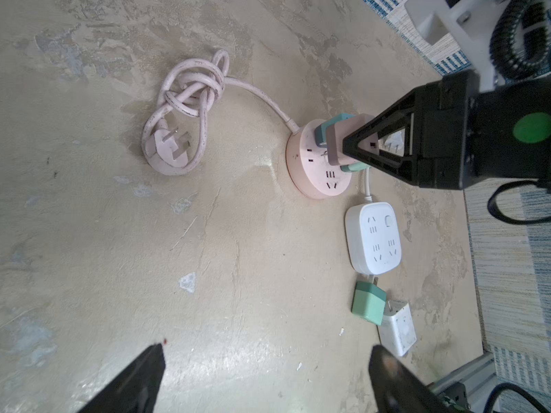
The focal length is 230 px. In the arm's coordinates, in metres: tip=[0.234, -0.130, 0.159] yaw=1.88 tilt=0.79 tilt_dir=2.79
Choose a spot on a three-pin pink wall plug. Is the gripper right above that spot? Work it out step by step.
Three-pin pink wall plug: pixel (171, 148)
Where the gripper would land: (180, 276)
Offset right in the picture ≈ -0.018 m
Offset up in the picture ≈ 0.107 m
Picture right, in the arm's axes = (cos(yaw), sin(yaw)) = (cos(1.88), sin(1.88)) = (-0.304, 0.953)
Picture up, in the arm's axes = (-sin(yaw), cos(yaw)) = (-0.953, -0.304)
Move = offset right × picture right + offset up × picture up = -0.018 × (-0.304, 0.953) + 0.107 × (-0.953, -0.304) = (-0.096, -0.050) m
Goal = tip + move = (0.234, -0.130) + (-0.096, -0.050) = (0.138, -0.180) m
Distance to move = √((-0.096)² + (-0.050)²) = 0.108 m
Lined up (within 0.02 m)? 0.108 ≥ 0.02, so no
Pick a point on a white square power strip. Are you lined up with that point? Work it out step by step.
White square power strip: pixel (373, 239)
Where the gripper would land: (180, 276)
Offset right in the picture ≈ 0.265 m
Offset up in the picture ≈ 0.029 m
Picture right, in the arm's axes = (cos(yaw), sin(yaw)) = (cos(1.88), sin(1.88)) = (-0.304, 0.953)
Picture up, in the arm's axes = (-sin(yaw), cos(yaw)) = (-0.953, -0.304)
Move = offset right × picture right + offset up × picture up = 0.265 × (-0.304, 0.953) + 0.029 × (-0.953, -0.304) = (-0.108, 0.244) m
Goal = tip + move = (0.234, -0.130) + (-0.108, 0.244) = (0.126, 0.114) m
Distance to move = √((-0.108)² + 0.244²) = 0.267 m
Lined up (within 0.02 m)? 0.267 ≥ 0.02, so no
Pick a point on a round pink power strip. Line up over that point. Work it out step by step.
Round pink power strip: pixel (310, 171)
Where the gripper would land: (180, 276)
Offset right in the picture ≈ 0.147 m
Offset up in the picture ≈ 0.111 m
Picture right, in the arm's axes = (cos(yaw), sin(yaw)) = (cos(1.88), sin(1.88)) = (-0.304, 0.953)
Picture up, in the arm's axes = (-sin(yaw), cos(yaw)) = (-0.953, -0.304)
Move = offset right × picture right + offset up × picture up = 0.147 × (-0.304, 0.953) + 0.111 × (-0.953, -0.304) = (-0.150, 0.106) m
Goal = tip + move = (0.234, -0.130) + (-0.150, 0.106) = (0.084, -0.024) m
Distance to move = √((-0.150)² + 0.106²) = 0.184 m
Lined up before moving (within 0.02 m)? 0.184 ≥ 0.02, so no
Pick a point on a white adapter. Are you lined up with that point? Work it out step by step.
White adapter: pixel (398, 329)
Where the gripper would land: (180, 276)
Offset right in the picture ≈ 0.303 m
Offset up in the picture ≈ -0.093 m
Picture right, in the arm's axes = (cos(yaw), sin(yaw)) = (cos(1.88), sin(1.88)) = (-0.304, 0.953)
Picture up, in the arm's axes = (-sin(yaw), cos(yaw)) = (-0.953, -0.304)
Move = offset right × picture right + offset up × picture up = 0.303 × (-0.304, 0.953) + (-0.093) × (-0.953, -0.304) = (-0.003, 0.317) m
Goal = tip + move = (0.234, -0.130) + (-0.003, 0.317) = (0.231, 0.187) m
Distance to move = √((-0.003)² + 0.317²) = 0.317 m
Lined up (within 0.02 m)? 0.317 ≥ 0.02, so no
